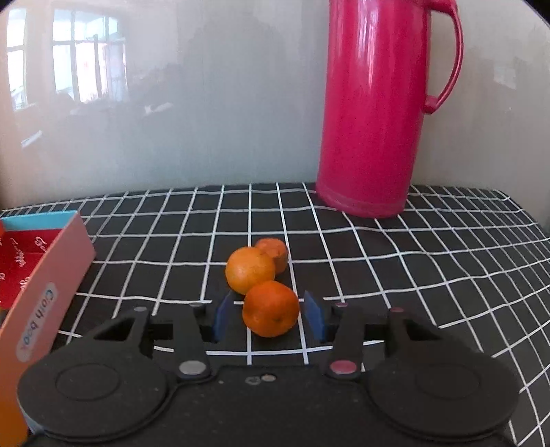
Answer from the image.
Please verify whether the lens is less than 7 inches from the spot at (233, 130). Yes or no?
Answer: No.
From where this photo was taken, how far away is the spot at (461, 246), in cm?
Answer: 25.5 centimeters.
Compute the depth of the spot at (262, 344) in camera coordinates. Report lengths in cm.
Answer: 17.1 centimeters.
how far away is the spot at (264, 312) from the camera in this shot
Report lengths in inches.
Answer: 6.3 inches.
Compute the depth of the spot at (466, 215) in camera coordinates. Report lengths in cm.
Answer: 31.7 centimeters.
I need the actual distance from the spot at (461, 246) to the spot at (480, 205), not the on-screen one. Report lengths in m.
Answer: 0.181 meters.
